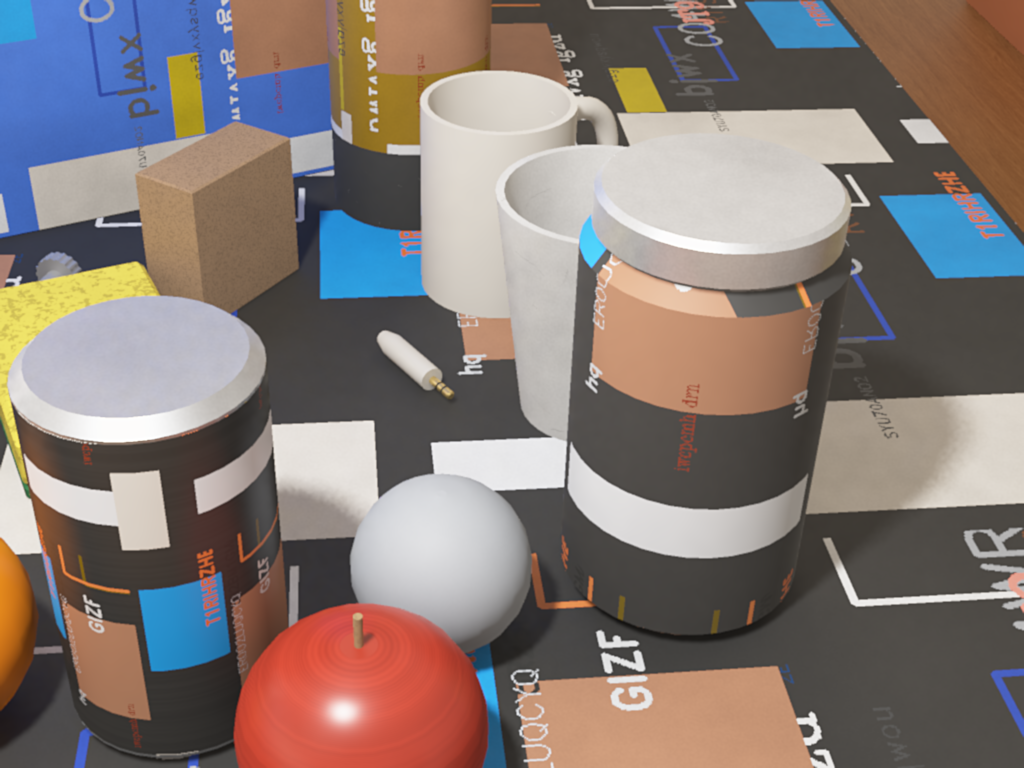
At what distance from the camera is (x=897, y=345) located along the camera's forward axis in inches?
24.22

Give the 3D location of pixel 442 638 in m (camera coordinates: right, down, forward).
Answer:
(-0.019, 0.068, 0.386)

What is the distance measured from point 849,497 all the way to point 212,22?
0.362m

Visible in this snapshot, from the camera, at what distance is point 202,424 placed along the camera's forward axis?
35.7cm

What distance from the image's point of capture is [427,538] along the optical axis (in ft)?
1.391

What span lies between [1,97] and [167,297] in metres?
0.289

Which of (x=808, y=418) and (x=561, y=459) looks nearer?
(x=808, y=418)

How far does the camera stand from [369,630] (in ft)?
1.237

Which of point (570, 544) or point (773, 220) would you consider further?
point (570, 544)

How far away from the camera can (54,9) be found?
2.054 ft

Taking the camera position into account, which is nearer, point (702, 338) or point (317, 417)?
point (702, 338)

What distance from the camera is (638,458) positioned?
1.399ft

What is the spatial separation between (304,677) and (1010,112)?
2599 millimetres

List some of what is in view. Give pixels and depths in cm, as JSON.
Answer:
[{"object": "jar", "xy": [700, 377], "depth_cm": 40.3}, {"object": "mug", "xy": [476, 169], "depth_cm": 58.5}]

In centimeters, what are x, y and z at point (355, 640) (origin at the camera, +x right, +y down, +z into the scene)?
(-4.0, 6.6, 37.0)

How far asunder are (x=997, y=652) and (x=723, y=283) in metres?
0.170

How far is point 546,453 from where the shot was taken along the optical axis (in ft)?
1.790

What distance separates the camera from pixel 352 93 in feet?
2.152
